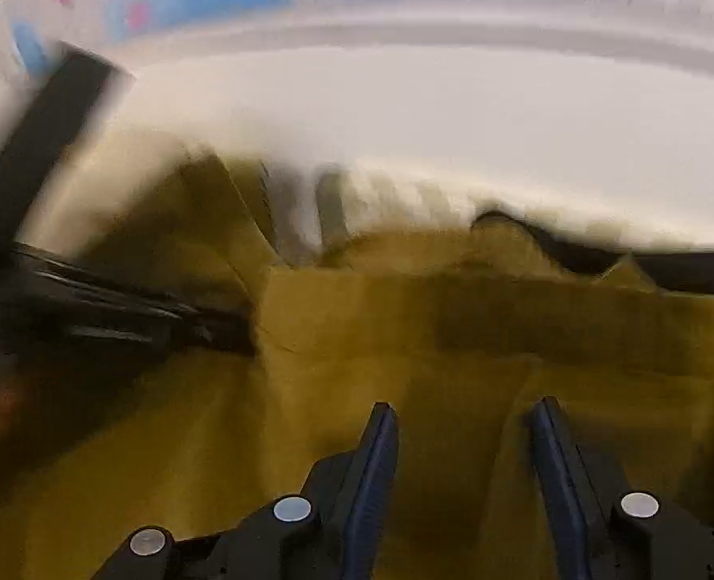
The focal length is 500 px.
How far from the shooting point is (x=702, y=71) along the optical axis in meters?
0.15

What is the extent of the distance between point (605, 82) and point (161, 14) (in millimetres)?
310

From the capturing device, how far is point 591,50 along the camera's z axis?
18.0 centimetres

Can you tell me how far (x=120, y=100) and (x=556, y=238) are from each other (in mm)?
403

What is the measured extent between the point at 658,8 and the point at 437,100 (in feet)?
0.40

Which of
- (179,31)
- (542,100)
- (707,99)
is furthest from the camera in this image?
(179,31)

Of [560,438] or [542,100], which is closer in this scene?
[560,438]

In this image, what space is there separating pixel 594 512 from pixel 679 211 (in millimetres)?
184

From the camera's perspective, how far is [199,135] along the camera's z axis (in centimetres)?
36.6

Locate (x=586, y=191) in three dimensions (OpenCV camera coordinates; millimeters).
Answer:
(111, -49, 222)

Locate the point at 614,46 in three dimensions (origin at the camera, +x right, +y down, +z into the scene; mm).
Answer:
(104, -106, 172)

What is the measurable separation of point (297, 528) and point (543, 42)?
210 mm

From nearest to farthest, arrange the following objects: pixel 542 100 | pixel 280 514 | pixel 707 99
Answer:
pixel 280 514 → pixel 707 99 → pixel 542 100

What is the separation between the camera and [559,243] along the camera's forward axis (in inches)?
9.19

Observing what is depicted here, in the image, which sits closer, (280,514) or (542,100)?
(280,514)

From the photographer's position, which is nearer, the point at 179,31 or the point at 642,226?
the point at 642,226

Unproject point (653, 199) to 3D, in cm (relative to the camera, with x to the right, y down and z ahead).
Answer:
(13.9, -4.5, 20.3)

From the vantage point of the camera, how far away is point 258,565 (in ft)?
0.22

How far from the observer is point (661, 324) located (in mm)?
138

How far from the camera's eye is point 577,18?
173 mm

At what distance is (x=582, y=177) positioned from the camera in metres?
0.22

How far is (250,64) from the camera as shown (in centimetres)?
30.0
